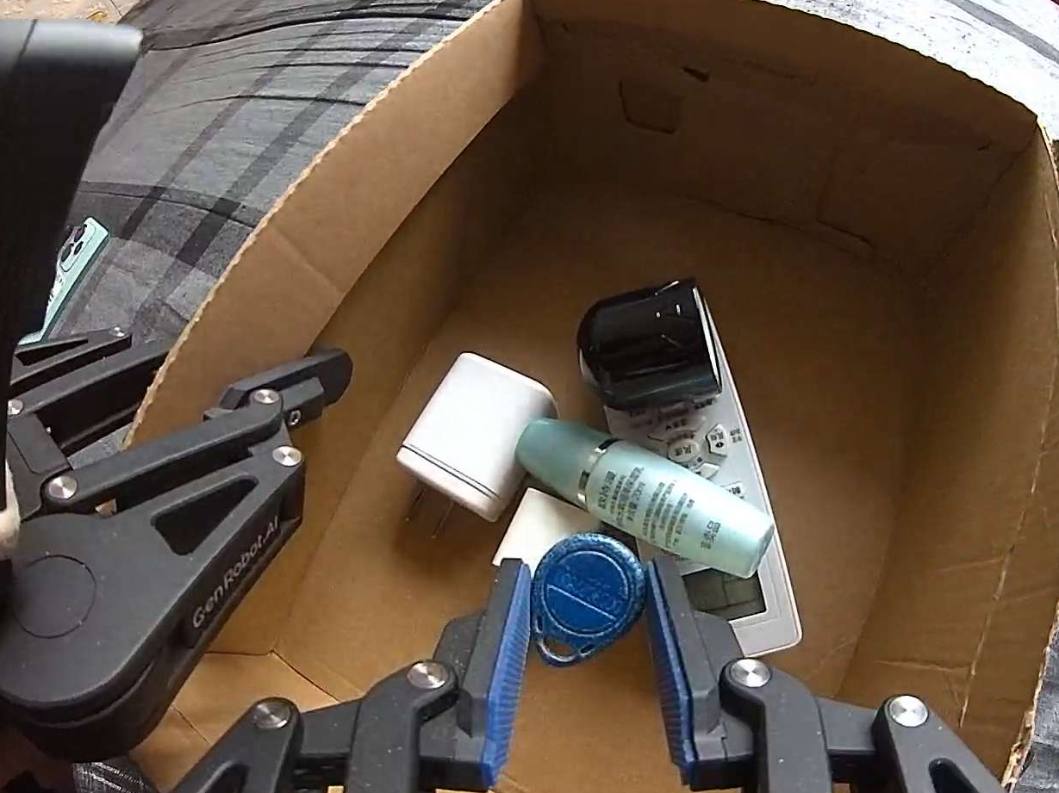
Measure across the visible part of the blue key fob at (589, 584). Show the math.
Real size ≈ 3.0 cm
Edges: (589, 532), (589, 659)
Apparent size = 659 - 532 = 127 px
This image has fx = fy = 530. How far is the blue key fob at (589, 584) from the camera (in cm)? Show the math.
Depth = focal length · real size / apparent size = 530 · 3.0 / 127 = 12.5 cm
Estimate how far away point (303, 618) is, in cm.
19.3
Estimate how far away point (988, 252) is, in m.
0.16
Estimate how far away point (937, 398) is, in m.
0.18
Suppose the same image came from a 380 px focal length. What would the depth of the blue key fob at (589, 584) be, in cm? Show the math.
Depth = focal length · real size / apparent size = 380 · 3.0 / 127 = 9.0 cm
